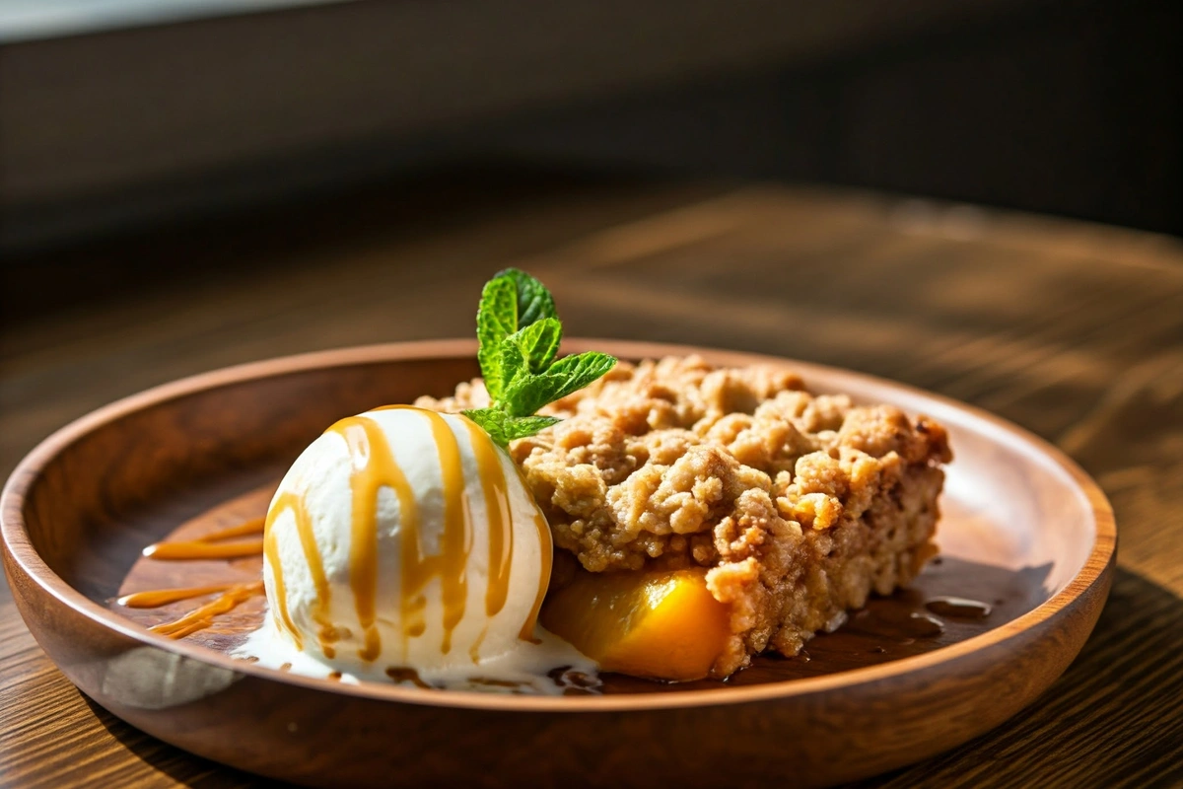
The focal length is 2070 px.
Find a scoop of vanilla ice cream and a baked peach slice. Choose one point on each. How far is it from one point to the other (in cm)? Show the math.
Scoop of vanilla ice cream: pixel (404, 546), depth ≈ 38.8 cm
Baked peach slice: pixel (641, 622), depth ≈ 39.1 cm
Gap across the image ≈ 4.7 cm
Depth gap = 39.1 - 38.8 = 0.3 cm
Straight-line distance = √(gap across the image² + depth gap²) = √(4.7² + 0.3²) = 4.7 cm
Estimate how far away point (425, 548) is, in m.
0.389
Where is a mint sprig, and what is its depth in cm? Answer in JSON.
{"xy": [525, 356], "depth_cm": 44.0}
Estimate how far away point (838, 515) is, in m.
0.415
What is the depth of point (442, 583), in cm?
39.0
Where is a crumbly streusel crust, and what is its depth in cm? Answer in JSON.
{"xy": [738, 488], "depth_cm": 41.0}
